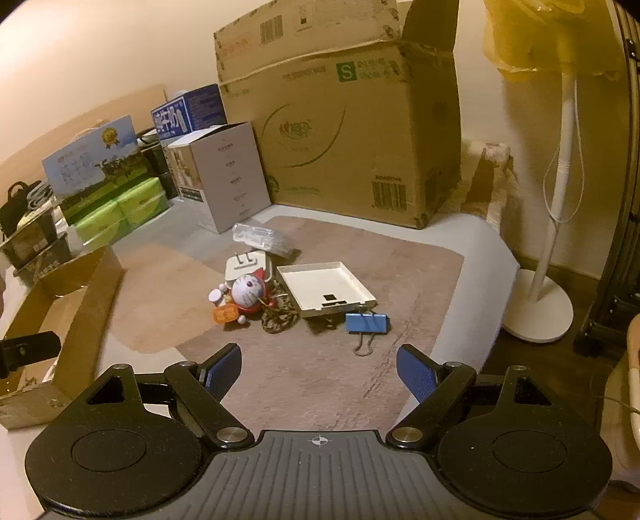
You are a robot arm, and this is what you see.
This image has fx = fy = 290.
Check if point (357, 111) is closer to camera than point (527, 271).
[A] Yes [B] No
[A] Yes
For this image, determine the depth of point (390, 100).
[A] 64.6 centimetres [B] 32.5 centimetres
[B] 32.5 centimetres
For point (458, 115) and point (501, 259), whose distance to the camera is larger?
[A] point (458, 115) [B] point (501, 259)
[A] point (458, 115)
the camera and point (475, 272) more than 20 centimetres apart?
[A] Yes [B] No
[A] Yes
What's the straight distance from point (475, 272) over to point (357, 111)?
[A] 26.4 centimetres [B] 14.0 centimetres
[A] 26.4 centimetres
Give an estimate of the distance between point (458, 115) and point (358, 103).
[A] 11.8 centimetres [B] 25.4 centimetres
[B] 25.4 centimetres
More than 81 centimetres between the camera and point (358, 103)?
[A] No [B] Yes
[A] No
